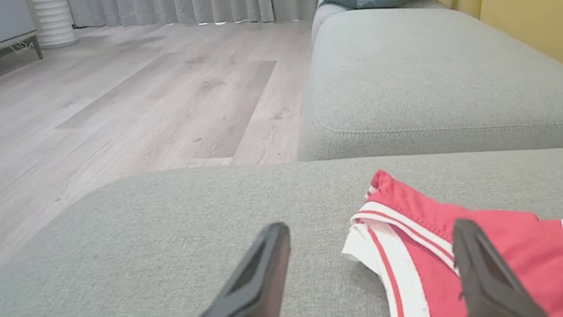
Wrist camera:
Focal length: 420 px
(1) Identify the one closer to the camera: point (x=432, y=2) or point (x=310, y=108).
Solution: point (x=310, y=108)
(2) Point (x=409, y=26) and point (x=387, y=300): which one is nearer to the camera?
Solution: point (x=387, y=300)
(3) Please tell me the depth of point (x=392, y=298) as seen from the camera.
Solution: ~228mm
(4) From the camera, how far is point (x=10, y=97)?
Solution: ~2178mm
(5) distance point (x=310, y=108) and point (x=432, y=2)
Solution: ~1260mm
